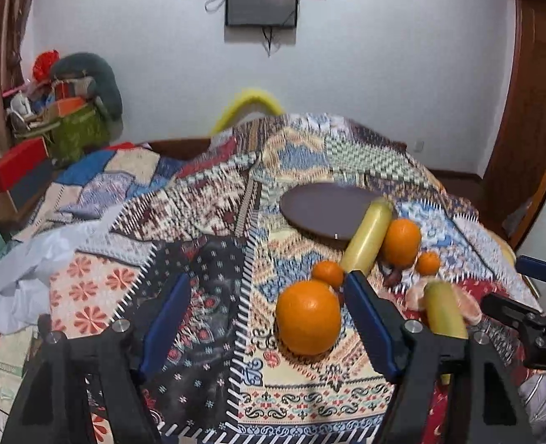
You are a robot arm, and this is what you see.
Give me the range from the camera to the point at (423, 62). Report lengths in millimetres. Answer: ~1270 millimetres
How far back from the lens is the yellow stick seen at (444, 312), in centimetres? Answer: ~19.6 centimetres
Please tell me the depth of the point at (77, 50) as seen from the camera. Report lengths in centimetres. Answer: ~101.2 centimetres
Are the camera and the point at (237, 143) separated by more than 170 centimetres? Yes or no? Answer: no
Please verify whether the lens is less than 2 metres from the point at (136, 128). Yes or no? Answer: yes
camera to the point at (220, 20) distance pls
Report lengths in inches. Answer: ~43.2 inches
